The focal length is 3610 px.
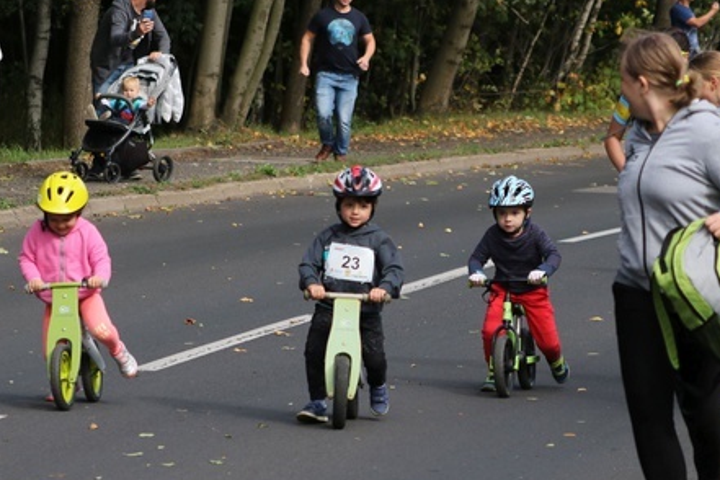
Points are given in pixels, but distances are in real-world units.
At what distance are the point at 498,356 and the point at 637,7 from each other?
54115 mm

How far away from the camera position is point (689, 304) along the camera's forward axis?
11.4 metres

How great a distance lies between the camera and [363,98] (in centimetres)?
6630

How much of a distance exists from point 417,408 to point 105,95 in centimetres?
1733

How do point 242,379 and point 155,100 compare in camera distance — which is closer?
point 242,379

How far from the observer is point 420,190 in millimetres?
37473

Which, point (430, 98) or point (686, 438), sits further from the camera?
point (430, 98)

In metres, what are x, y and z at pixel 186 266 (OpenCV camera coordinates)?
(-1.26, 0.20, 26.28)

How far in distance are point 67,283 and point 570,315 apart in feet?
20.9

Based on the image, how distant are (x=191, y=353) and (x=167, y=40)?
652 inches

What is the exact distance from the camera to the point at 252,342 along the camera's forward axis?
68.1 ft

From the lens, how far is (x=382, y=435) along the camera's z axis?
16.6 m

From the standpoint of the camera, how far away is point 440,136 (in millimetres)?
50007

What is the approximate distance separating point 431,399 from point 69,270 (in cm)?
204

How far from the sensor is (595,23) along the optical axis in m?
68.4

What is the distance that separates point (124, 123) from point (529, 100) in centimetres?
3372

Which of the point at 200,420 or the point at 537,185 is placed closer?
the point at 200,420

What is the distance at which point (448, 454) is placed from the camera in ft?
51.9

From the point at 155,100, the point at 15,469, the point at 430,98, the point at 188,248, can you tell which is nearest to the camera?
the point at 15,469

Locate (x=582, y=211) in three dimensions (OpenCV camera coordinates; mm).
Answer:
(2077, -267, 33794)

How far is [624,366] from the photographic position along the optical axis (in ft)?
39.5

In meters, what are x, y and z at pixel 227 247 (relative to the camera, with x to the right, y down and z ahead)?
(-1.04, 0.06, 28.36)

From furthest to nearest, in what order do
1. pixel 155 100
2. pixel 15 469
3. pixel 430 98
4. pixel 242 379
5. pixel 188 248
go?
pixel 430 98 > pixel 155 100 > pixel 188 248 > pixel 242 379 > pixel 15 469
